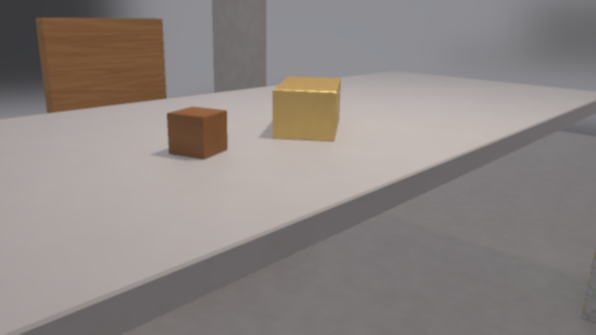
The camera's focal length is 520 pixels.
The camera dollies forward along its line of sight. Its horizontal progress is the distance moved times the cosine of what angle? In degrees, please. 17°
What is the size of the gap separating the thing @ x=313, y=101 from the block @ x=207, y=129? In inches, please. 3.0 inches
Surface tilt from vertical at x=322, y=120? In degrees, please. 0°
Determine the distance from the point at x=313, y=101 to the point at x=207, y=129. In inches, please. 5.7 inches
